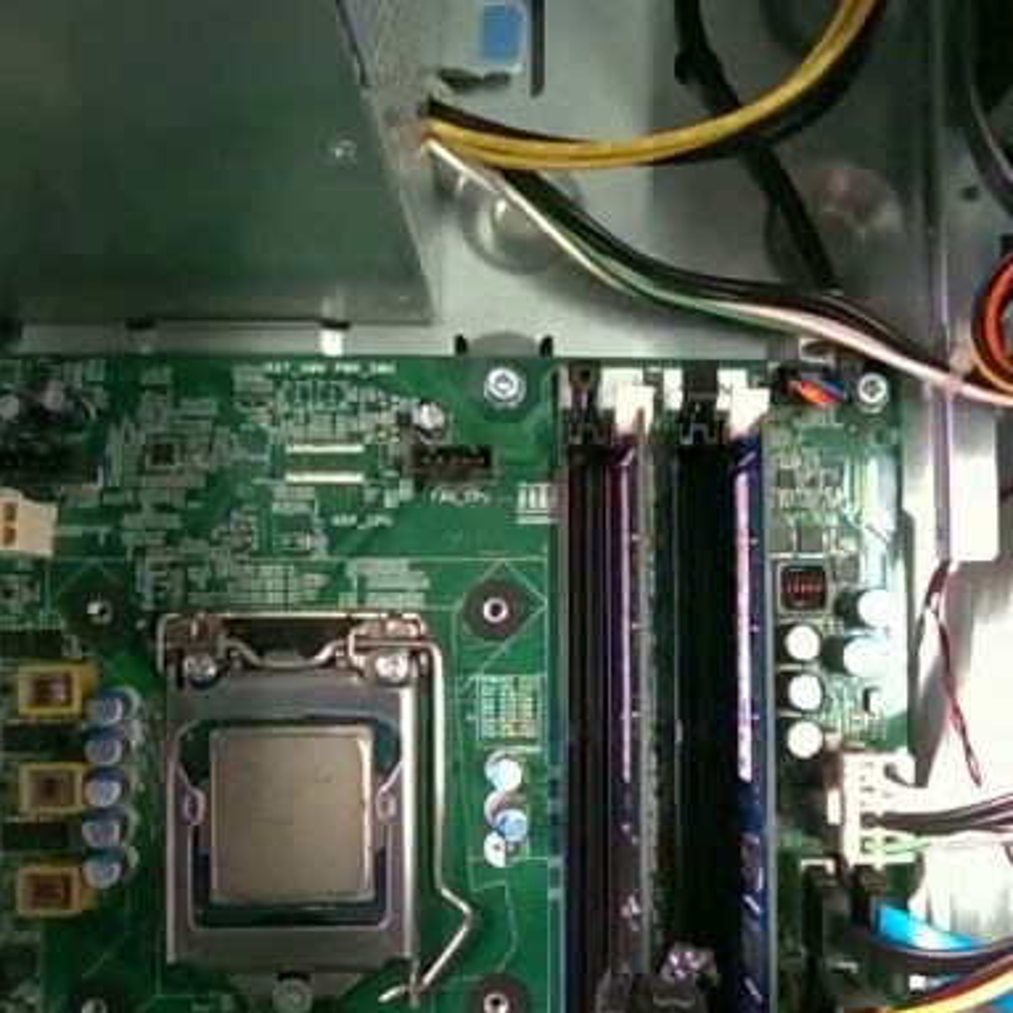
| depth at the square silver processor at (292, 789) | 0.193 meters. |
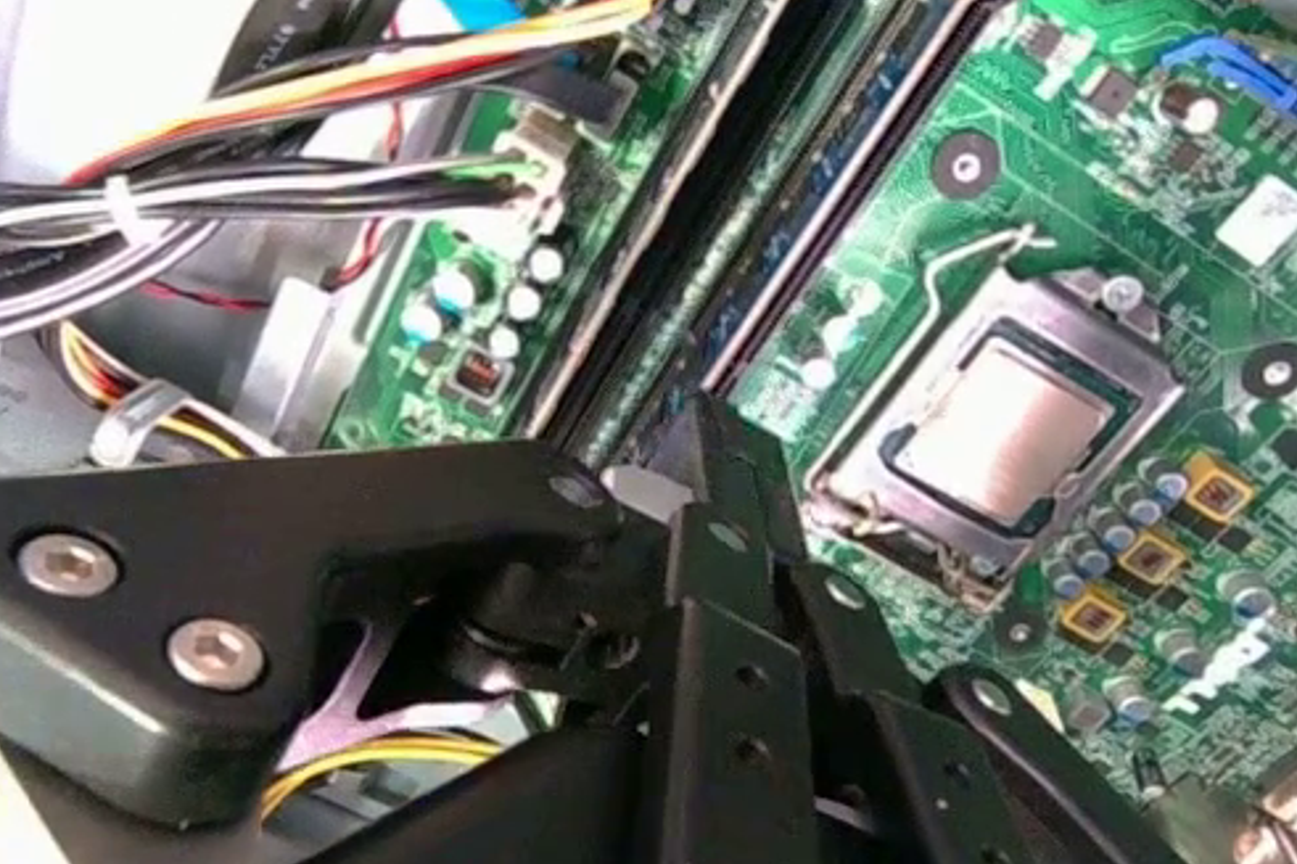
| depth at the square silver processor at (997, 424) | 0.206 meters. |
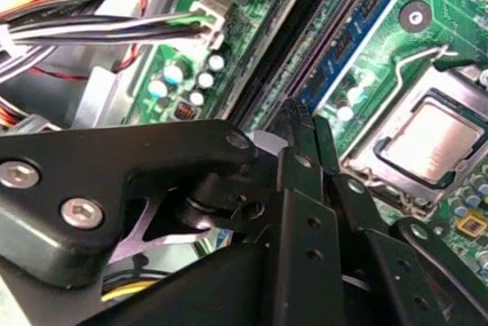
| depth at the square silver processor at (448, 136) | 0.188 meters. |
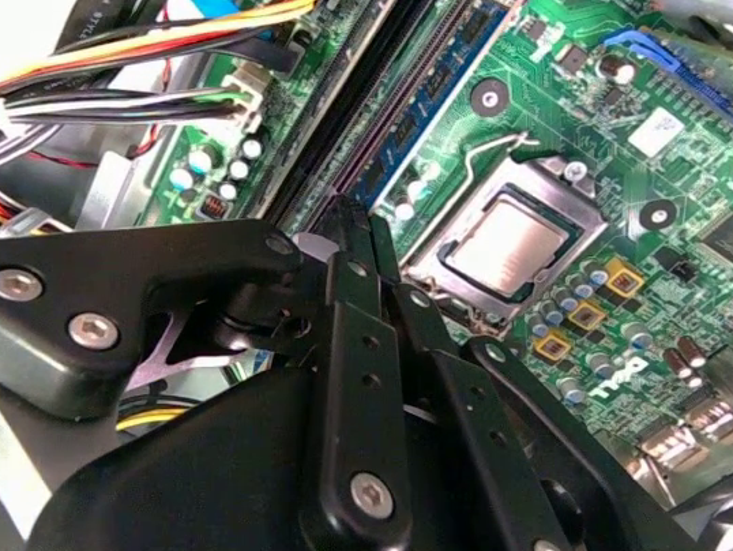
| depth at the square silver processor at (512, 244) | 0.190 meters. |
